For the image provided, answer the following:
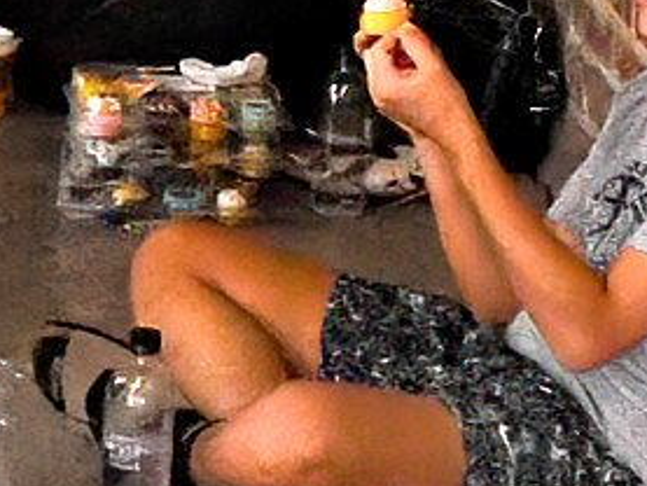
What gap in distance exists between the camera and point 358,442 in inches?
135

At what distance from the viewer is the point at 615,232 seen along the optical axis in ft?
11.5

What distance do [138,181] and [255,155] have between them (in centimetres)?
16

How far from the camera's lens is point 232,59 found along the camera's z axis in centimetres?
500

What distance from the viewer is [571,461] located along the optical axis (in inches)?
139

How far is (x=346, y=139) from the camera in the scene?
493cm

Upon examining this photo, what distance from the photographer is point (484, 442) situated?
3496 millimetres

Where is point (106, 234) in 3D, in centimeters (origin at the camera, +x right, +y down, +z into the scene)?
(-28, -1, 466)

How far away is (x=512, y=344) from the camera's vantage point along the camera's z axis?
12.0ft

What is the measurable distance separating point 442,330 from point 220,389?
0.77 feet

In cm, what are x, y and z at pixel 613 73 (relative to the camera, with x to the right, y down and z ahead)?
(37, -22, 451)

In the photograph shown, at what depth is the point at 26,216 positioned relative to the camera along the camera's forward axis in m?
4.74

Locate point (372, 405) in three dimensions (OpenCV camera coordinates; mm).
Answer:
(48, 158, 3471)

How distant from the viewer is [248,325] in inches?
146

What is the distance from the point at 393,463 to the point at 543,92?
1.46m
